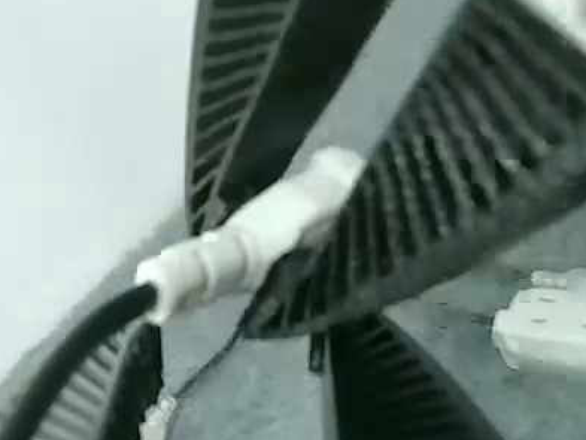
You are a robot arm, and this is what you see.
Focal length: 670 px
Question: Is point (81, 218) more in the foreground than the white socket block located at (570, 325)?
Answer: no

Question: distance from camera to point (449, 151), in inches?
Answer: 3.1 inches

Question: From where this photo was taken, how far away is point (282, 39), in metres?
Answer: 0.095 metres

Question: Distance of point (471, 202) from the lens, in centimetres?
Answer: 7.5 centimetres

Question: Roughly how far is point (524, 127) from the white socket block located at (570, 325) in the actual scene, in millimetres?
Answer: 276 millimetres

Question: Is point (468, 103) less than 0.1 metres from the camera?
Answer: yes

